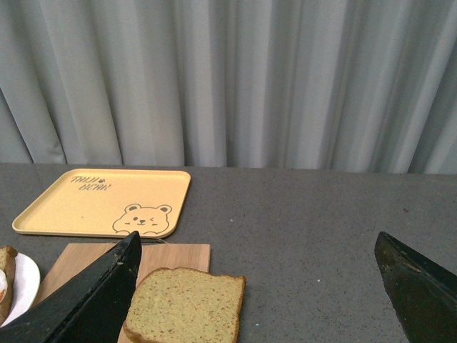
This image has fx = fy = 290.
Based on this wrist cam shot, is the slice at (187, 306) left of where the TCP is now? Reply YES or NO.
YES
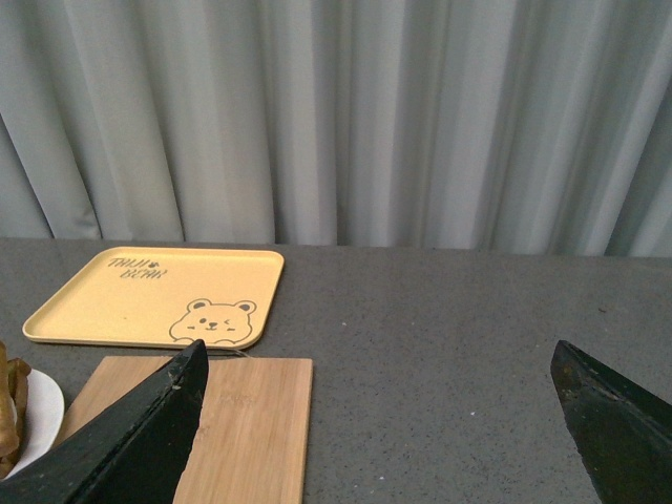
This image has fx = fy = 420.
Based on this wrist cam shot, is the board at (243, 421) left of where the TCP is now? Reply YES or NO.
YES
